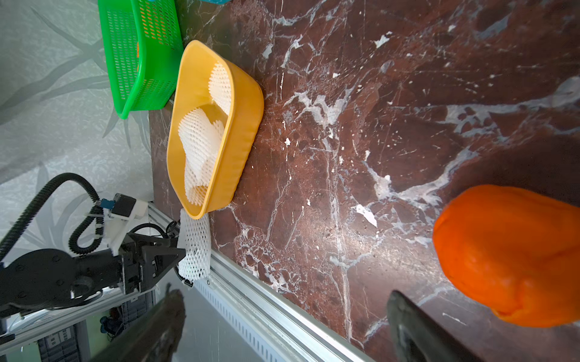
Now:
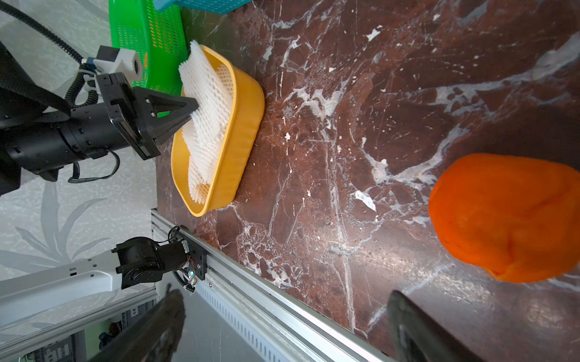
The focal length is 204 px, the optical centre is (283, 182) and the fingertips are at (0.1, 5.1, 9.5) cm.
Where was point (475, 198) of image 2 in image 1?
[485, 241]
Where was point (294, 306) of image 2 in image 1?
[292, 311]
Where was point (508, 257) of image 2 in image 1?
[515, 302]
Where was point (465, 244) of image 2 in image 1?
[470, 283]
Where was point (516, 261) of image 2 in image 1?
[523, 307]
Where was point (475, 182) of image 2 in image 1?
[486, 223]
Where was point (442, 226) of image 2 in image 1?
[447, 260]
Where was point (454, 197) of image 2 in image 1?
[462, 234]
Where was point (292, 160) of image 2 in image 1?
[292, 167]
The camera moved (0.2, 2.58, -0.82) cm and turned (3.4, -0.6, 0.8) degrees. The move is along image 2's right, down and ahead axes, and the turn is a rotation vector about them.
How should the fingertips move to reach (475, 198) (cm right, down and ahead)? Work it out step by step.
In image 1: (485, 241)
Lens distortion: small
Without the rotation = (485, 241) rotated by (-3.4, 0.6, -0.8) degrees = (494, 252)
Shift in y = 252 − 198 = 54 px
Pixels from centre = 252 − 182 = 70 px
Depth = (focal length × move down − pixels from centre × move ahead) / shift = (204 × 2.58 − 70 × (-0.82)) / 54 = (526.32 − (-57.4)) / 54 = 583.72 / 54 = 10.8 cm
Right of the camera = (x − centre x) × depth / focal length = (475 − 283) × 10.8 / 204 = 10.2 cm
Down from the camera = (y − centre y) × depth / focal length = (198 − 182) × 10.8 / 204 = 0.8 cm
From the fingertips = (right, down, depth) − fingertips = (10.2, 0.8, 10.8) − (0.1, 5.1, 9.5) = (10.1, -4.3, 1.3) cm
Between the fingers? no
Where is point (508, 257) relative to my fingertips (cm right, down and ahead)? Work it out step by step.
In image 1: (515, 302)
Lens distortion: small
Without the rotation = (515, 302) rotated by (-3.4, 0.6, -0.8) degrees = (531, 317)
Shift in y = 317 − 257 = 60 px
Pixels from centre = 317 − 182 = 135 px
Depth = (focal length × move down − pixels from centre × move ahead) / shift = (204 × 2.58 − 135 × (-0.82)) / 60 = (526.32 − (-110.7)) / 60 = 637.02 / 60 = 10.6 cm
Right of the camera ≈ 11.7 cm
Down from the camera ≈ 3.7 cm
From the fingertips = (right, down, depth) − fingertips = (11.7, 3.7, 10.6) − (0.1, 5.1, 9.5) = (11.6, -1.4, 1.1) cm
Between the fingers? no
